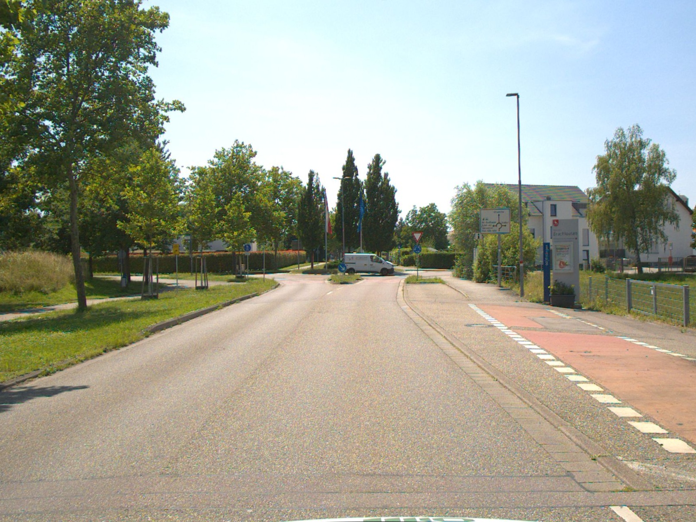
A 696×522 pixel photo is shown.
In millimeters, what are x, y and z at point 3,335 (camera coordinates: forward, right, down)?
(17744, -8471, 1746)

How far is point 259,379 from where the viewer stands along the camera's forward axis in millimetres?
9058

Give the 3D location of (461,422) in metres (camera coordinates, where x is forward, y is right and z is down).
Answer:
(6.66, 1.08, 1.47)

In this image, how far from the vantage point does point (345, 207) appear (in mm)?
78980

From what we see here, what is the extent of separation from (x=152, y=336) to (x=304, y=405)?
908cm

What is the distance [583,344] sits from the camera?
1284 centimetres

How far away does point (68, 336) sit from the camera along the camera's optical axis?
16.2 meters

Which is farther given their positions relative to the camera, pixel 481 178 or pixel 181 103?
pixel 481 178

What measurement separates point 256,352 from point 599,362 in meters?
5.55

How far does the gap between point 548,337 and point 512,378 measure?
5.69 metres

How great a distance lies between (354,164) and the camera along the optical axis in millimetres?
79888

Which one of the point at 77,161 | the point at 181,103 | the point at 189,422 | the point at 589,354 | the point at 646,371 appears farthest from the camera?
the point at 181,103

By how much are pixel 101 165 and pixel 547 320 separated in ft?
62.4

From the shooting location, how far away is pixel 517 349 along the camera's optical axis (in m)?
11.9

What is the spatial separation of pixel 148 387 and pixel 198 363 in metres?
2.19

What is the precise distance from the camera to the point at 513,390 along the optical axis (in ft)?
27.1

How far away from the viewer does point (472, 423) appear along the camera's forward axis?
6.63 metres

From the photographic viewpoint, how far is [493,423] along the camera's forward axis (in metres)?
6.52

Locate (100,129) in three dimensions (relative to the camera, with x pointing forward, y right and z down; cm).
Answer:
(2569, -888, -451)

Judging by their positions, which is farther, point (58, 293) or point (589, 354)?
point (58, 293)

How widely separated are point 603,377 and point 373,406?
3.60 meters

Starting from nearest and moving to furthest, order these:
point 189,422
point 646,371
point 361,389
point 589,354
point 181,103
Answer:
point 189,422, point 361,389, point 646,371, point 589,354, point 181,103

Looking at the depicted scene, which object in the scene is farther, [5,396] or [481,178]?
[481,178]
